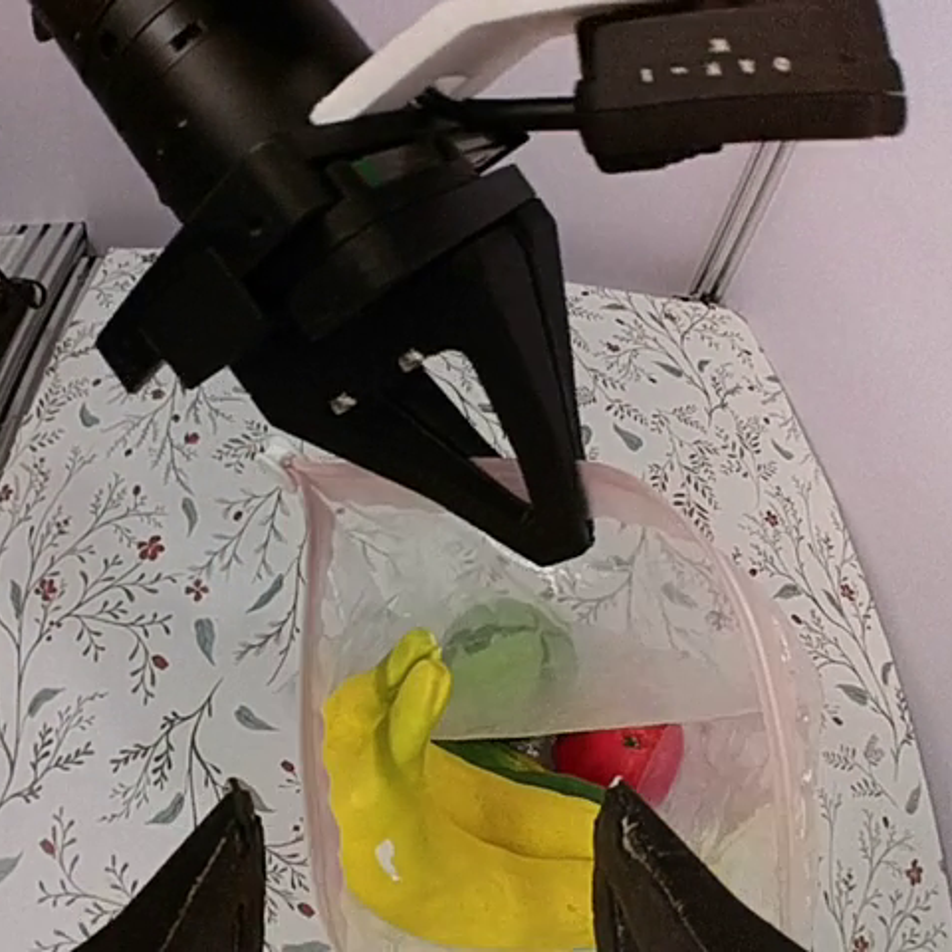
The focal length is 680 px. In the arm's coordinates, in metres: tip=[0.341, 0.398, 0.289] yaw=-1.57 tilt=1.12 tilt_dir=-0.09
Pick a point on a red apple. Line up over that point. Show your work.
Red apple: at (641, 754)
Going straight down, the gripper lands at: (373, 864)
Error right in the image ≈ 0.150 m
Error up in the image ≈ 0.063 m
Image right, in the arm's axes = (cos(yaw), sin(yaw)) = (cos(-1.57), sin(-1.57)) = (0.001, -1.000)
Image up, in the arm's axes = (-sin(yaw), cos(yaw)) = (1.000, 0.001)
Move = error right × image right + error up × image up = 0.150 × (0.001, -1.000) + 0.063 × (1.000, 0.001) = (0.063, -0.150) m
Target = tip + move = (0.341, 0.398) + (0.063, -0.150) = (0.404, 0.248) m
Length of the move = √(0.063² + (-0.150)²) = 0.163 m
Lined up to begin with (within 0.02 m)? 0.163 ≥ 0.02, so no
